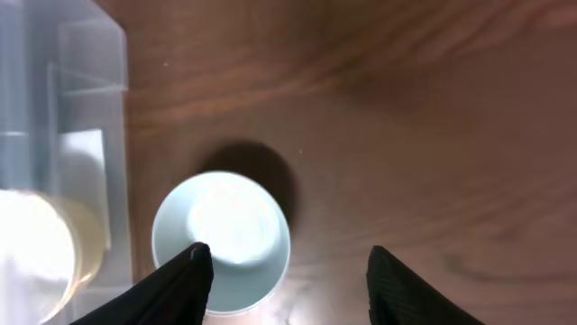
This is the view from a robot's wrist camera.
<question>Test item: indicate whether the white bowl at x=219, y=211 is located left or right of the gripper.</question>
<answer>left</answer>
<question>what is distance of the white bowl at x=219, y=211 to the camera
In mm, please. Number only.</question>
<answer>292</answer>
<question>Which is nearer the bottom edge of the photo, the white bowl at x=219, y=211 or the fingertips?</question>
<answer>the fingertips</answer>
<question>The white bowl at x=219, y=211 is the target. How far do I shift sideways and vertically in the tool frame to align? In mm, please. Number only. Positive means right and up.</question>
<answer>-67, -96</answer>
